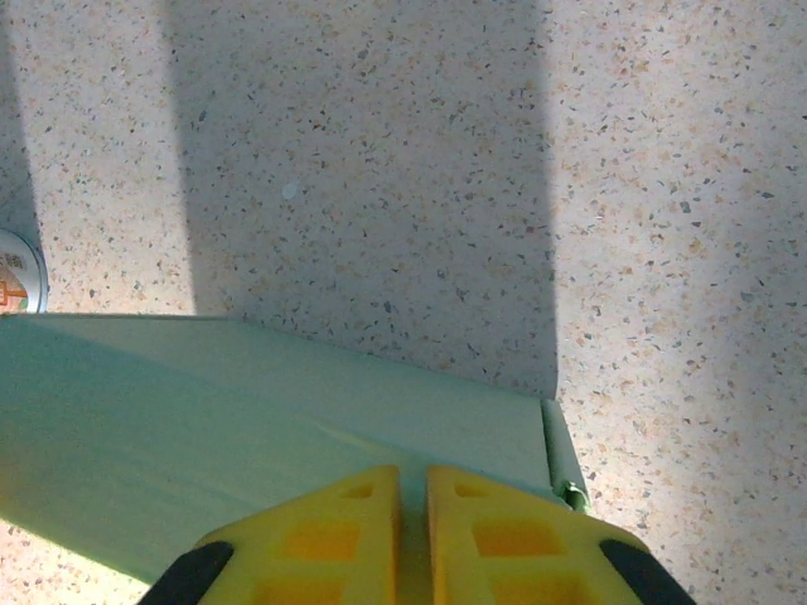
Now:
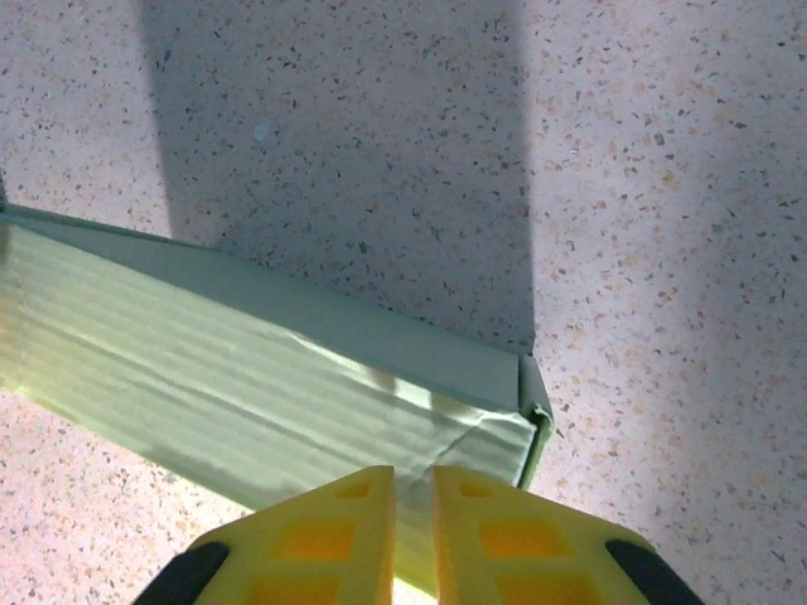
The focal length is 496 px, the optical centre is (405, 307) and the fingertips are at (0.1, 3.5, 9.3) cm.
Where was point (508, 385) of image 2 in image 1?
[536, 458]
